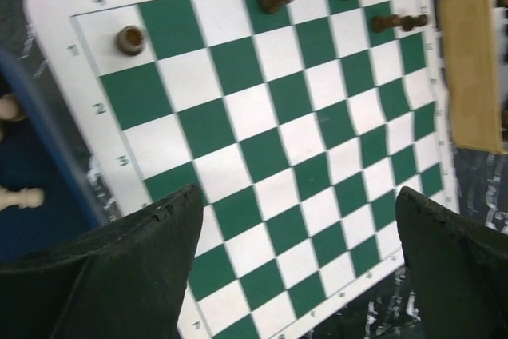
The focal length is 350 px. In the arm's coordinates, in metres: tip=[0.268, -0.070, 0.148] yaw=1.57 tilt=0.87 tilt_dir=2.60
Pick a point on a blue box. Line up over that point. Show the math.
Blue box: pixel (26, 151)
Going straight down, the gripper lands at: (208, 149)
Offset right in the picture ≈ -0.110 m
Offset up in the picture ≈ 0.007 m
Picture right, in the arm's axes = (cos(yaw), sin(yaw)) = (cos(1.57), sin(1.57)) = (0.001, 1.000)
Picture up, in the arm's axes = (-sin(yaw), cos(yaw)) = (-1.000, 0.001)
Move = offset right × picture right + offset up × picture up = -0.110 × (0.001, 1.000) + 0.007 × (-1.000, 0.001) = (-0.007, -0.110) m
New position = tip + move = (0.268, -0.070) + (-0.007, -0.110) = (0.261, -0.180) m
Length of the move = √((-0.007)² + (-0.110)²) = 0.110 m
Already lined up (within 0.02 m)? 0.110 ≥ 0.02, so no
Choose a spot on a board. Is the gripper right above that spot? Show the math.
Board: pixel (291, 139)
Going straight down, the gripper lands at: (208, 149)
Offset right in the picture ≈ 0.071 m
Offset up in the picture ≈ 0.002 m
Picture right, in the arm's axes = (cos(yaw), sin(yaw)) = (cos(1.57), sin(1.57)) = (0.001, 1.000)
Picture up, in the arm's axes = (-sin(yaw), cos(yaw)) = (-1.000, 0.001)
Move = offset right × picture right + offset up × picture up = 0.071 × (0.001, 1.000) + 0.002 × (-1.000, 0.001) = (-0.002, 0.071) m
New position = tip + move = (0.268, -0.070) + (-0.002, 0.071) = (0.266, 0.001) m
Length of the move = √((-0.002)² + 0.071²) = 0.071 m
Lined up (within 0.02 m)? 0.071 ≥ 0.02, so no
